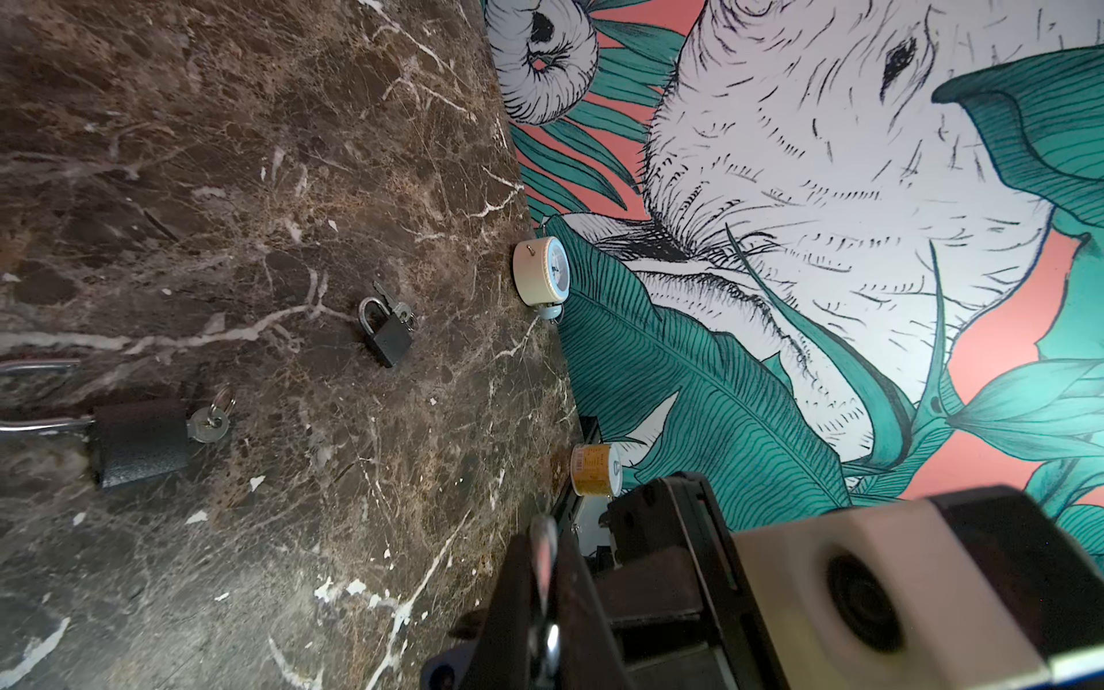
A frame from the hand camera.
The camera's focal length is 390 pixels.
Prompt: Would a student be correct in claiming the camera is closer to the padlock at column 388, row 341 than to the pale round alarm clock?
Response: yes

Prompt: Under the rule 'ignore the pale round alarm clock unless it is the farther of it and the padlock from the lens', is the pale round alarm clock ignored?
Response: no

